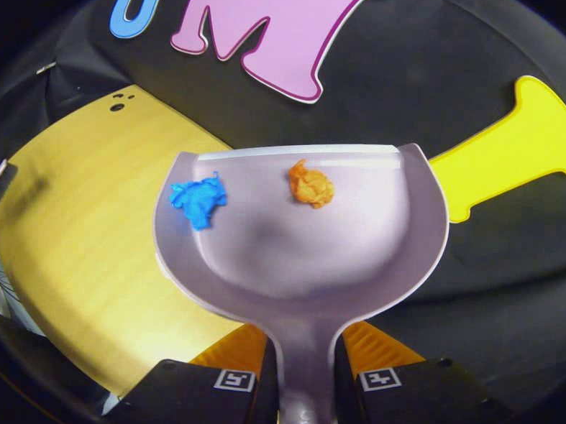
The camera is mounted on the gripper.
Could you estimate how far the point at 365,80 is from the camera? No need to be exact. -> 24 cm
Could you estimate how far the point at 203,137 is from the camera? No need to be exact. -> 59 cm
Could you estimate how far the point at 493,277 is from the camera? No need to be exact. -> 32 cm
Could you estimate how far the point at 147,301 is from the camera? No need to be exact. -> 33 cm
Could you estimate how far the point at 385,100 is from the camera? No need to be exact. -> 25 cm
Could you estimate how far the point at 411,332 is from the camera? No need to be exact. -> 46 cm
